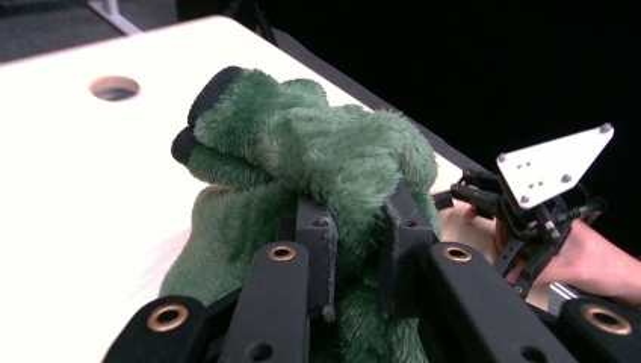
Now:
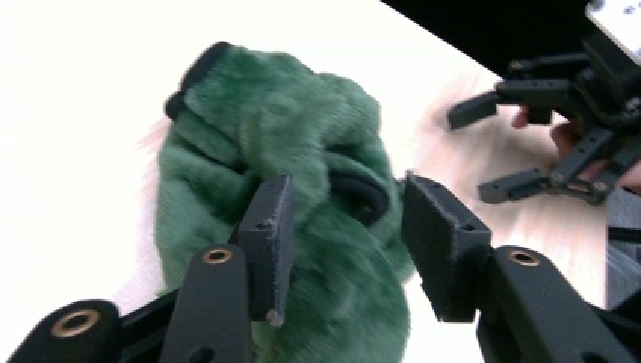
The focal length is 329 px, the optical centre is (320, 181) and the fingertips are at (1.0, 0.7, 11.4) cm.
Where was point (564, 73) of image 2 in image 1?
[496, 189]
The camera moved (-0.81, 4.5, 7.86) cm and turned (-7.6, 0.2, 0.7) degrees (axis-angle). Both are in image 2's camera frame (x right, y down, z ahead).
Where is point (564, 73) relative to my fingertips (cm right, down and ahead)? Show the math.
Same point in image 1: (496, 189)
Lens distortion: small
Without the rotation = (496, 189) rotated by (7.6, -0.2, -0.7) degrees = (495, 143)
Shift in y = 143 - 73 = 70 px
Pixels from centre = 143 - 181 = -38 px
Depth = (focal length × move down - pixels from centre × move ahead) / shift = (329 × 4.5 - (-38) × 7.86) / 70 = (1480.5 - (-298.68)) / 70 = 1779.18 / 70 = 25.4 cm
Right of the camera ≈ 19.0 cm
Down from the camera ≈ -8.5 cm
Offset = (right, down, depth) - fingertips = (19.0, -8.5, 25.4) - (1.0, 0.7, 11.4) = (18.0, -9.2, 14.0) cm
Is that point where the fingertips would close? no
